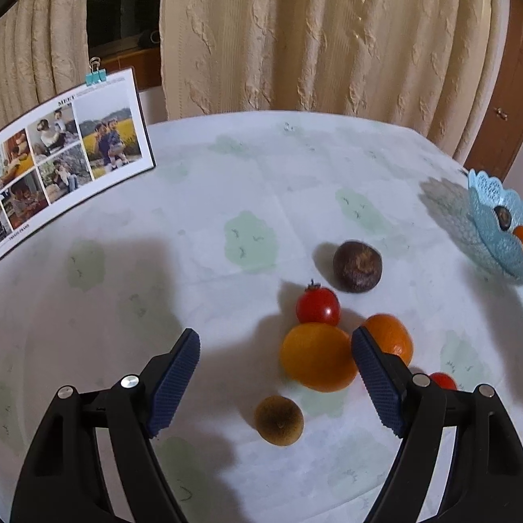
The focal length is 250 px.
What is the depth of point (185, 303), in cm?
16.3
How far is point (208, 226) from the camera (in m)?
0.213
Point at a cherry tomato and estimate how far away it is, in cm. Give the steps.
Position in the image: (319, 305)
Opposite edges: (297, 300), (339, 304)
Apparent size = √((339 − 297)² + (304 − 300)²) = 42 px
True size ≈ 2.6 cm
Depth = focal length × true size ÷ apparent size = 250 × 2.6 ÷ 42 = 15.5 cm
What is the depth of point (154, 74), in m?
0.431
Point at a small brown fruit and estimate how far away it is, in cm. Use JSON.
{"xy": [357, 262], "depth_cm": 17.2}
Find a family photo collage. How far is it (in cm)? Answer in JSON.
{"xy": [87, 128], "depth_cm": 19.1}
